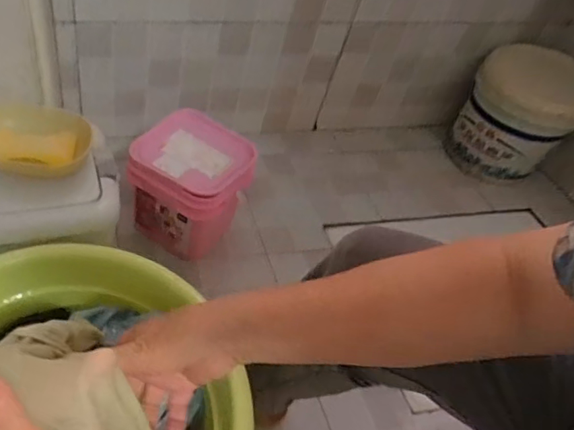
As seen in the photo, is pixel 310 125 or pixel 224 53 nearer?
pixel 224 53

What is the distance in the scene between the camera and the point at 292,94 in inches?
47.74

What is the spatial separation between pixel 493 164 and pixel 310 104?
44.0 cm

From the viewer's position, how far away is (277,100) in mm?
1209

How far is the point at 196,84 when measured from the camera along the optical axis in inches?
43.70

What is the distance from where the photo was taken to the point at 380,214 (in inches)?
46.48

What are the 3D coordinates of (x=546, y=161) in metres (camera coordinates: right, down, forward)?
(0.564, -0.119, 1.267)

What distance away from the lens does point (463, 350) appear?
38.0cm

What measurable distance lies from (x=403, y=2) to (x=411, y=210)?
44.8cm

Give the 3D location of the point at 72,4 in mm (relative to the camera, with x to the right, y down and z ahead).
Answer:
(-404, -399, 875)

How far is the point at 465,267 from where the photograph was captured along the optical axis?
366 millimetres

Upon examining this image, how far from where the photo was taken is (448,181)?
4.262ft

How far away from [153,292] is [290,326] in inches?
9.29

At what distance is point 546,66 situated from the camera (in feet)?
3.937

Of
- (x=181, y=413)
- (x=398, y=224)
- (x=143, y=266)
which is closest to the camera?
(x=181, y=413)

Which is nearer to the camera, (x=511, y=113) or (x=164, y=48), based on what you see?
(x=164, y=48)

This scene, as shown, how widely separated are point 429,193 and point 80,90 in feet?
2.760

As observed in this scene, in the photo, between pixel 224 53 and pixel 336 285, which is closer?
pixel 336 285

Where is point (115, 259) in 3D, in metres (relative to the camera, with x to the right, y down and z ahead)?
(-0.194, 0.051, 0.528)

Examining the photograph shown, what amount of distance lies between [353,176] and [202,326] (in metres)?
0.932

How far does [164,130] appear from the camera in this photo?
2.885 ft

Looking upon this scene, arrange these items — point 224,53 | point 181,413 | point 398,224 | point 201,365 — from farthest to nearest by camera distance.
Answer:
point 398,224, point 224,53, point 181,413, point 201,365

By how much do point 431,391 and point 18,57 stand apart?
604 mm
